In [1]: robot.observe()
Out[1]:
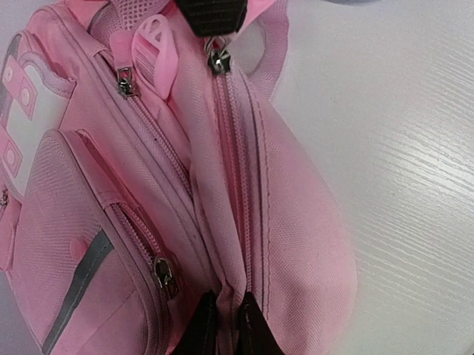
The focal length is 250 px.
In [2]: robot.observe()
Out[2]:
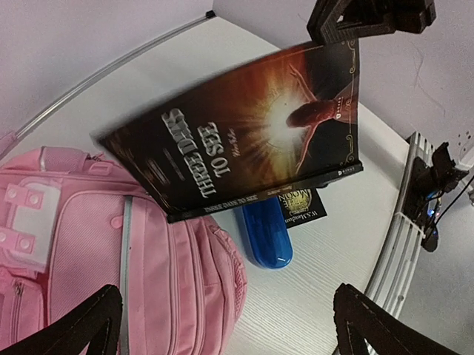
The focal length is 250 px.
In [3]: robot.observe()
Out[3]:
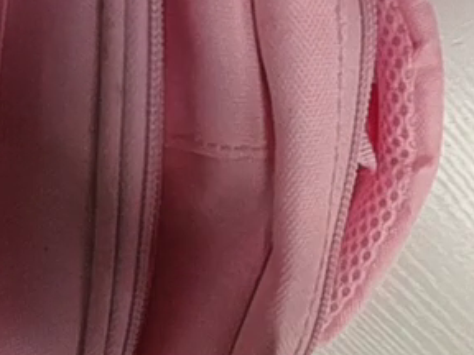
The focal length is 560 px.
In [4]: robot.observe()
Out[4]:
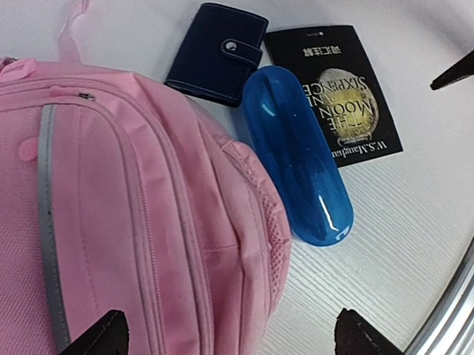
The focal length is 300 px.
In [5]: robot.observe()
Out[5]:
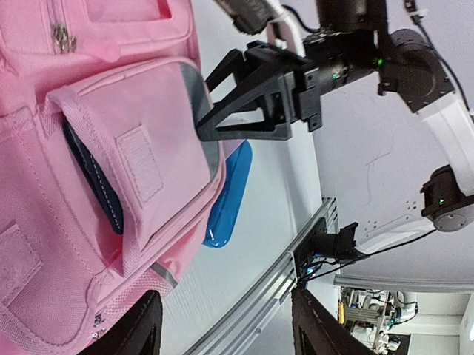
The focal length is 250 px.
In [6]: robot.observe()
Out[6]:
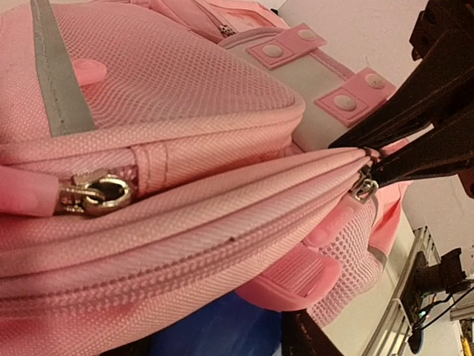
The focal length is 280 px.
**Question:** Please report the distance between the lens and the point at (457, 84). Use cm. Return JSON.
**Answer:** {"result_cm": 8.1}

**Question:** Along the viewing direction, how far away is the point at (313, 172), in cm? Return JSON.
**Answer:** {"result_cm": 8.1}

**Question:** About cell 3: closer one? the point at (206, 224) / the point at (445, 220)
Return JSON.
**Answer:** {"result": "point at (206, 224)"}

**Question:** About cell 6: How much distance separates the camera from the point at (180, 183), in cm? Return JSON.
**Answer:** {"result_cm": 6.7}

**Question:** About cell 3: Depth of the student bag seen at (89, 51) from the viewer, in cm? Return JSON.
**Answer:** {"result_cm": 11.0}

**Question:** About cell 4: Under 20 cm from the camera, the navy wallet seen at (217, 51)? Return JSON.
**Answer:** {"result": false}

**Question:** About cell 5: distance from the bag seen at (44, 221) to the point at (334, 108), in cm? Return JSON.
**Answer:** {"result_cm": 70.4}

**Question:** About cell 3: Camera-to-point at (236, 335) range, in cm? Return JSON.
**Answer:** {"result_cm": 12.2}

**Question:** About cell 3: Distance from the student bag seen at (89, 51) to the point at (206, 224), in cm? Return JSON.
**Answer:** {"result_cm": 4.5}

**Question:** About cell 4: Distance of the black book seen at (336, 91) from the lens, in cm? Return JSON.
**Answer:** {"result_cm": 28.6}

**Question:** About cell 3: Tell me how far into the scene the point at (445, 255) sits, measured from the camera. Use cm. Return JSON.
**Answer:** {"result_cm": 19.1}

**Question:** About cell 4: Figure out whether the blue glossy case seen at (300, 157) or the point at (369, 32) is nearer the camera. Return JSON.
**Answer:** {"result": "blue glossy case seen at (300, 157)"}

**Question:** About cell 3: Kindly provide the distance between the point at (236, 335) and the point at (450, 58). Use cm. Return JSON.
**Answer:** {"result_cm": 11.6}

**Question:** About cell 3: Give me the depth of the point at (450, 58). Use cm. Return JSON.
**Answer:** {"result_cm": 17.7}

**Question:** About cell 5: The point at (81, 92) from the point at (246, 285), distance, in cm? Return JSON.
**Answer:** {"result_cm": 39.5}

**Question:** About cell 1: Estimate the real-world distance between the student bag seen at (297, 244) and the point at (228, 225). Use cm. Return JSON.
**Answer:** {"result_cm": 3.4}

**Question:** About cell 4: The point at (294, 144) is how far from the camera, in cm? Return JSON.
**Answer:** {"result_cm": 24.6}

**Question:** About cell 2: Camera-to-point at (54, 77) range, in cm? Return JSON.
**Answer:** {"result_cm": 42.6}

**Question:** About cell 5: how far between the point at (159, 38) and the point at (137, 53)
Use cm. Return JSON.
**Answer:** {"result_cm": 2.3}

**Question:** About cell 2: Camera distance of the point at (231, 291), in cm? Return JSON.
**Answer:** {"result_cm": 27.5}

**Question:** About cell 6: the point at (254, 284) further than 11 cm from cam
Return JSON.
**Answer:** {"result": false}

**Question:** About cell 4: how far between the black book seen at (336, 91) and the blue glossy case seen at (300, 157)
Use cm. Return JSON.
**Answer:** {"result_cm": 9.5}

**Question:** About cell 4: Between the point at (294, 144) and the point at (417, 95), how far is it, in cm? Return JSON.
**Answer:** {"result_cm": 18.4}

